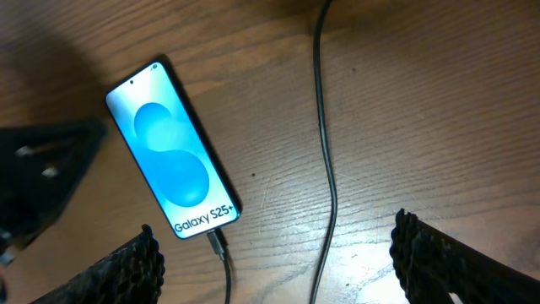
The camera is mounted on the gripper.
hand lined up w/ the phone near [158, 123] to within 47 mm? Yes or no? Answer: No
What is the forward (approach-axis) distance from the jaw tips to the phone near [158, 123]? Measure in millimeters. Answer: 161 mm
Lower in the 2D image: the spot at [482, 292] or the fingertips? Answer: The spot at [482, 292]
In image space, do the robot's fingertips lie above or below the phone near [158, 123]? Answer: Below
